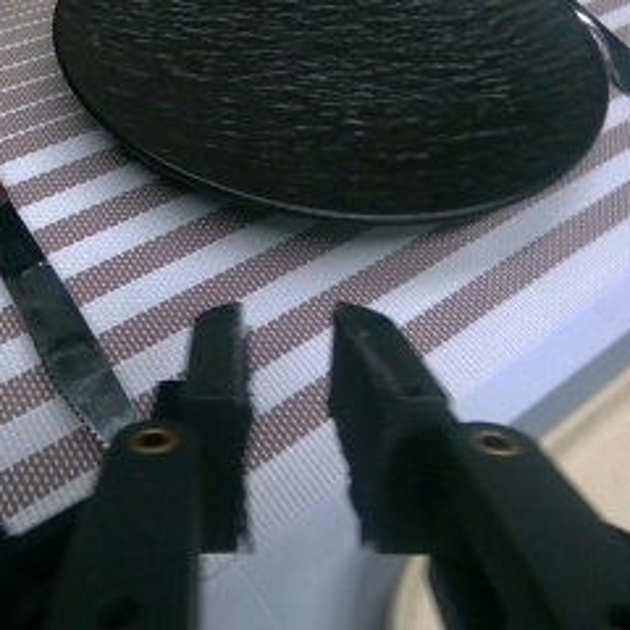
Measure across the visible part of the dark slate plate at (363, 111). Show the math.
True size ≈ 17.8 cm
Opposite edges: (90, 111), (605, 111)
Size in the image = 605 - 90 = 515 px
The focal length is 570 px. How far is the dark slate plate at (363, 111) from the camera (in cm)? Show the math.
Distance = focal length · true size / size in the image = 570 · 17.8 / 515 = 19.7 cm
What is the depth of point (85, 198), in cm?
19.1
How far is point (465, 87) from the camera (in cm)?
22.2
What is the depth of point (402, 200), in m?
0.171
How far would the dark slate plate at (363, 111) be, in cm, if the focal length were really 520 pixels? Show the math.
Distance = focal length · true size / size in the image = 520 · 17.8 / 515 = 18.0 cm
